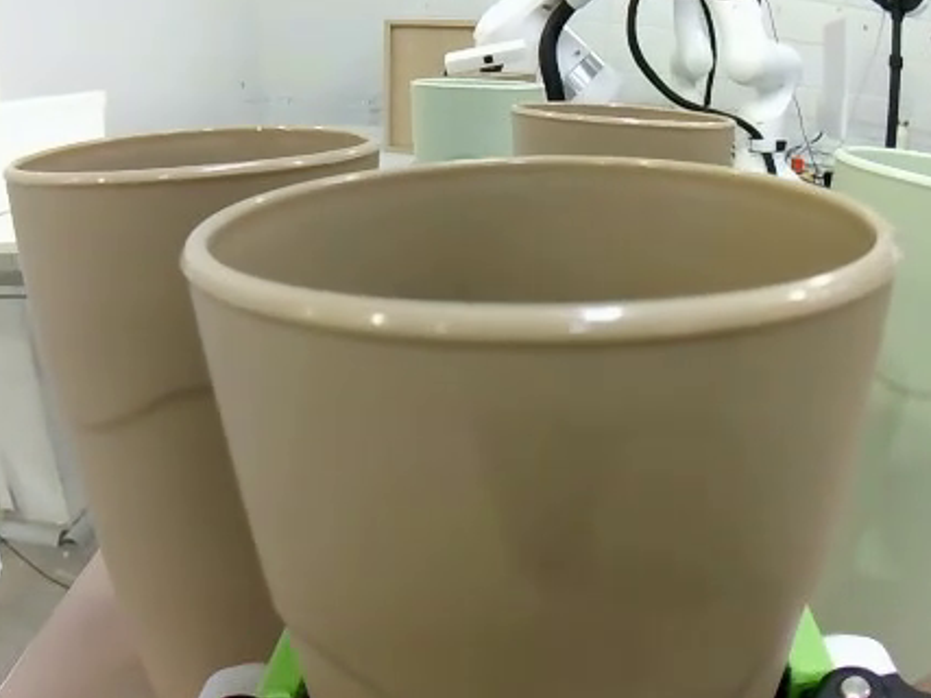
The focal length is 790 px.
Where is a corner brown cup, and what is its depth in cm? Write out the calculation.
Pixel: (548, 127)
Edges: (512, 127), (734, 139)
Size in pixels = √((734 − 512)² + (139 − 127)²) = 222 px
Real size ≈ 8.2 cm
Depth = focal length × real size ÷ size in pixels = 790 × 8.2 ÷ 222 = 29.2 cm
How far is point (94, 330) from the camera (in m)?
0.15
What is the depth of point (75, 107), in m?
1.10
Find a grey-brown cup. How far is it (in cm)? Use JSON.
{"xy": [543, 400], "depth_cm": 5.6}
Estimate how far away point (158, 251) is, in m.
0.14
